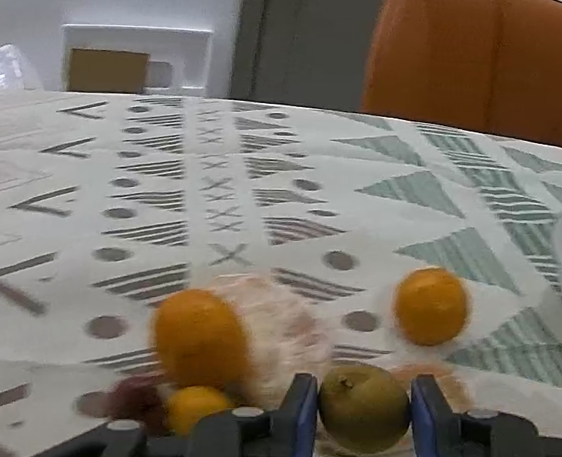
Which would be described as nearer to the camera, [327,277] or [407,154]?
[327,277]

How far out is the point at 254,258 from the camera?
0.310m

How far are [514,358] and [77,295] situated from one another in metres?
0.222

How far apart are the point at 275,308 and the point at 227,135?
9.35 inches

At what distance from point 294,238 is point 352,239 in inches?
1.43

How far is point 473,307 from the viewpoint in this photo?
0.303 meters

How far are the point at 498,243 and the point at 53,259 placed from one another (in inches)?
11.12

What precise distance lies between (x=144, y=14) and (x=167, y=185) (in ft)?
4.613

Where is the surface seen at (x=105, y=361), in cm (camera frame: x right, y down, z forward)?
(-7.9, 5.7, 24.1)

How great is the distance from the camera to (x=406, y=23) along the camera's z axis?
2.372 feet

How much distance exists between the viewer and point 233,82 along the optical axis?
1730 millimetres

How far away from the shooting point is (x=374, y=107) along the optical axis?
71.6 centimetres

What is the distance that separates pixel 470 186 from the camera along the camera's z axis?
44.1cm

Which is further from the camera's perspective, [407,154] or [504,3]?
[504,3]

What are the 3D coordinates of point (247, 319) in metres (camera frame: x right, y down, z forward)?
(-0.015, 0.041, 0.258)

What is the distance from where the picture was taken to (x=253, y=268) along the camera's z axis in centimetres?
30.5

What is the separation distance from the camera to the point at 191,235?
1.059 feet

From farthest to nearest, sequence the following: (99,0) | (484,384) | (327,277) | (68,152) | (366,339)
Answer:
(99,0)
(68,152)
(327,277)
(366,339)
(484,384)

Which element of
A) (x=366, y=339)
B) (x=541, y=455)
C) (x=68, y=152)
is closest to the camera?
(x=541, y=455)

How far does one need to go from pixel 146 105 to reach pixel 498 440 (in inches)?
18.61

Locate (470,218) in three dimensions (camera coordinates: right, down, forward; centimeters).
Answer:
(13.4, -0.7, 39.3)

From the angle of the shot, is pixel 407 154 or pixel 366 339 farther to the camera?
pixel 407 154

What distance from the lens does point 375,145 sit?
0.487 meters
